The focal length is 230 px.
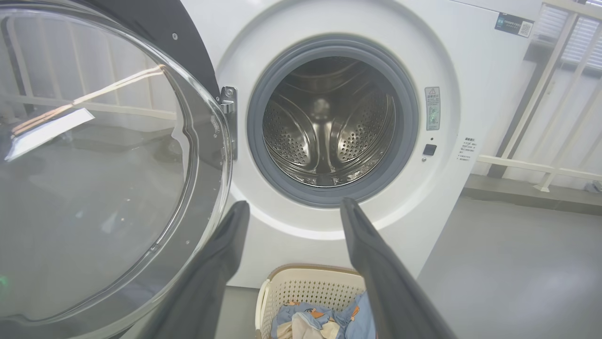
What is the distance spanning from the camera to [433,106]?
44.4cm

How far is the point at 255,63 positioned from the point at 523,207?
1821mm

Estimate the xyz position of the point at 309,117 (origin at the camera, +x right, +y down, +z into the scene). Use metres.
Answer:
(0.024, -0.217, 0.811)

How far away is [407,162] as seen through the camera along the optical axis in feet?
1.638

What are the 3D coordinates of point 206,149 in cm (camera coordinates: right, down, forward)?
(-13.4, -4.3, 32.3)

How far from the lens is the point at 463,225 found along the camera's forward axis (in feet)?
3.765

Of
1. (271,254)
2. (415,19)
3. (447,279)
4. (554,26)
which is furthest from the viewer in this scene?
(554,26)

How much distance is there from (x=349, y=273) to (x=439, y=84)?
1.539 feet

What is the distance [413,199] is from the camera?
0.526 metres

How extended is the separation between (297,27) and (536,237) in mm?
1512

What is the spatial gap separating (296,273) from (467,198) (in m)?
1.333

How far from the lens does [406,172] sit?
19.97 inches

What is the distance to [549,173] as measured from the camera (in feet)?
4.695

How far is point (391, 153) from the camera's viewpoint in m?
0.495

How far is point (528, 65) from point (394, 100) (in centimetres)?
145.6

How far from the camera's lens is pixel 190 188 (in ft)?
1.147

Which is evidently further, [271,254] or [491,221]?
[491,221]

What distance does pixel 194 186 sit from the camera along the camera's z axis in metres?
0.347

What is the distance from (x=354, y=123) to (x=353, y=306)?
559 mm

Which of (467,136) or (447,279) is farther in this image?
(447,279)

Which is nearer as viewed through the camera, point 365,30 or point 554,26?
point 365,30

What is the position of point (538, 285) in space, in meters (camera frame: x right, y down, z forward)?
(0.899, 0.404, 0.833)

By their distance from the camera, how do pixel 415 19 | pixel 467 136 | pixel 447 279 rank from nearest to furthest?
pixel 415 19 < pixel 467 136 < pixel 447 279
